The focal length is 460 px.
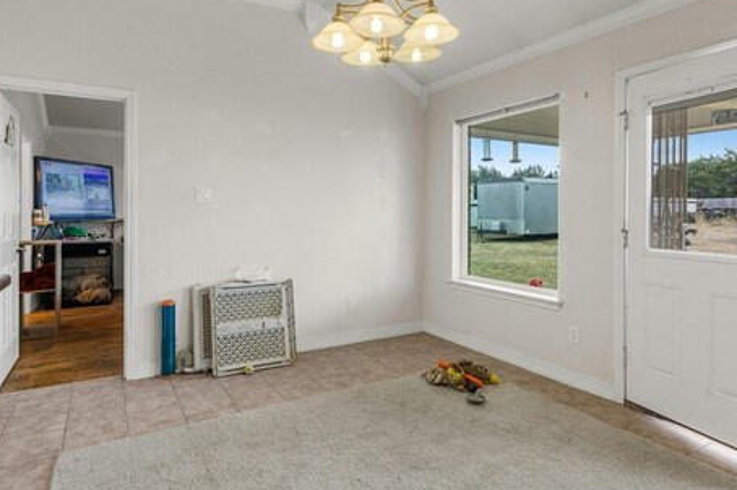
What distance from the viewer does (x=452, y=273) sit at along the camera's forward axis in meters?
4.60

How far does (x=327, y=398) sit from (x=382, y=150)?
8.07 feet

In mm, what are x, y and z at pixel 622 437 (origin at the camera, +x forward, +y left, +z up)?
(2714, -1404, -1062)

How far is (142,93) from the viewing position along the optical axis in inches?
132

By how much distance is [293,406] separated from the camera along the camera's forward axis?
3039 mm

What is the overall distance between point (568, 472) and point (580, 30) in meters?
2.84

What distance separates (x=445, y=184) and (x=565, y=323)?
174cm

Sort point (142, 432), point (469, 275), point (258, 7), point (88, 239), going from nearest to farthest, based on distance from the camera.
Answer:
point (142, 432)
point (258, 7)
point (469, 275)
point (88, 239)

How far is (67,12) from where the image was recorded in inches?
121

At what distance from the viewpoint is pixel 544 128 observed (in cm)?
388

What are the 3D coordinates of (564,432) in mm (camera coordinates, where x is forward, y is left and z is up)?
(2752, -1101, -1056)

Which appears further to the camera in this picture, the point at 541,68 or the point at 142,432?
the point at 541,68

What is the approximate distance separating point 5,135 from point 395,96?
10.9 feet

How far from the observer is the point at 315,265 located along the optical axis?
13.9 feet

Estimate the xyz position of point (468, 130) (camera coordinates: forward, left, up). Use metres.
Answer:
(4.52, -0.96, 1.12)

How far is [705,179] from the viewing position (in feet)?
9.03

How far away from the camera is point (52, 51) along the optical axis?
303 cm

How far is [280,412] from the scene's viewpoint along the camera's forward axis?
2930 mm

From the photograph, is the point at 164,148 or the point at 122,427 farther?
the point at 164,148

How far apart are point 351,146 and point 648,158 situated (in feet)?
7.91

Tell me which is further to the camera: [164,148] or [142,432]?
[164,148]

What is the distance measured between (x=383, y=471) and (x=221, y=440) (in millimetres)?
914

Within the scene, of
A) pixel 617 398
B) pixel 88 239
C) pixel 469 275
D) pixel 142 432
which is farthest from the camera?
pixel 88 239
